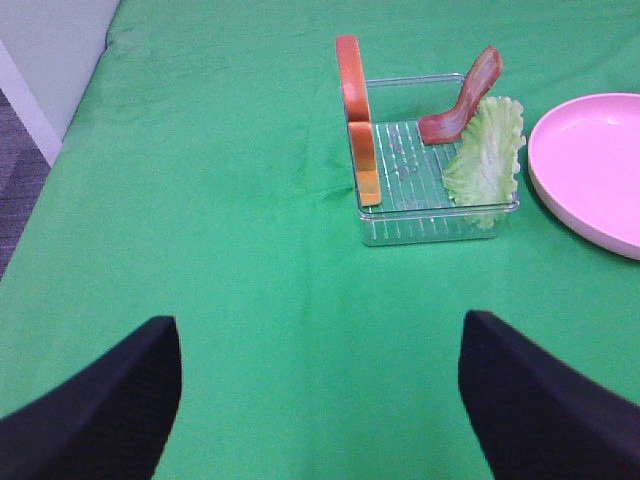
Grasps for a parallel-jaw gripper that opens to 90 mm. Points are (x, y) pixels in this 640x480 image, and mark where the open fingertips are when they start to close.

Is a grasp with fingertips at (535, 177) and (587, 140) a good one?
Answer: No

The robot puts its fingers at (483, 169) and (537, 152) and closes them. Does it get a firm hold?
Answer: Yes

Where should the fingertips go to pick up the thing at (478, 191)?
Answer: [[454, 202], [509, 243]]

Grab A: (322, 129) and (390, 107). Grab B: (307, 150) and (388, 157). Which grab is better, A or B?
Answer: A

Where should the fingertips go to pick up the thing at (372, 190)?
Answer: [[327, 105], [376, 93]]

